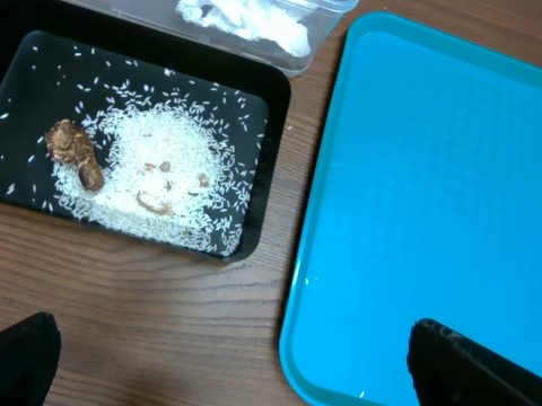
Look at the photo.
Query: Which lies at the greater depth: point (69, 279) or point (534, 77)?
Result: Point (534, 77).
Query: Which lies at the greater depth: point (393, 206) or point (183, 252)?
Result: Point (393, 206).
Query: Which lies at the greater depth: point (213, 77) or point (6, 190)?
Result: Point (213, 77).
